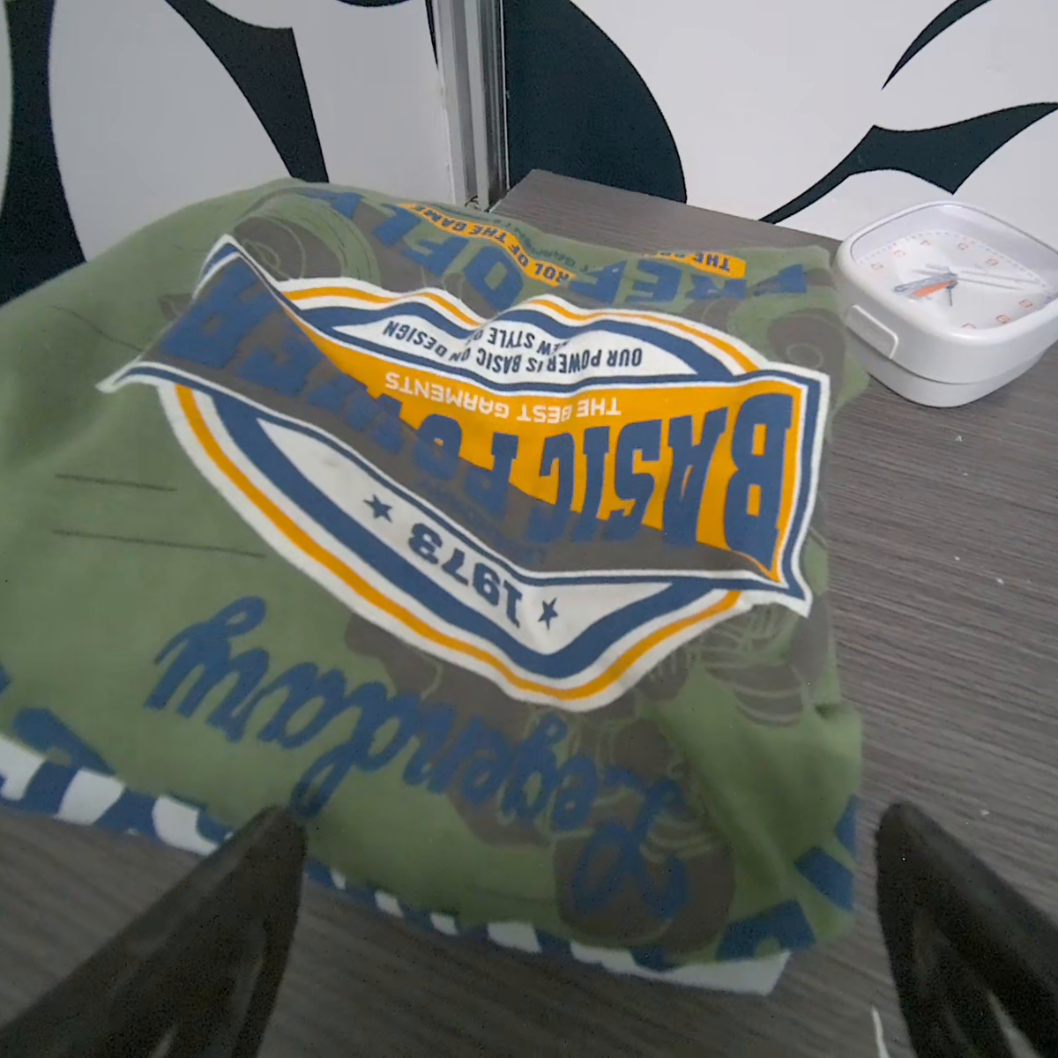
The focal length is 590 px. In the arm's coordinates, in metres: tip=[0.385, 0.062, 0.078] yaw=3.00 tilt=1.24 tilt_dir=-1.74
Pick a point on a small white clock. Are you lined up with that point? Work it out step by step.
Small white clock: at (959, 301)
Going straight down, the gripper lands at: (547, 948)
Offset right in the picture ≈ 0.184 m
Offset up in the picture ≈ 0.224 m
Picture right, in the arm's axes = (cos(yaw), sin(yaw)) = (cos(3.00), sin(3.00)) = (-0.990, 0.141)
Picture up, in the arm's axes = (-sin(yaw), cos(yaw)) = (-0.141, -0.990)
Move = offset right × picture right + offset up × picture up = 0.184 × (-0.990, 0.141) + 0.224 × (-0.141, -0.990) = (-0.214, -0.196) m
Goal = tip + move = (0.385, 0.062) + (-0.214, -0.196) = (0.171, -0.134) m
Distance to move = √((-0.214)² + (-0.196)²) = 0.290 m
Lined up (within 0.02 m)? 0.290 ≥ 0.02, so no
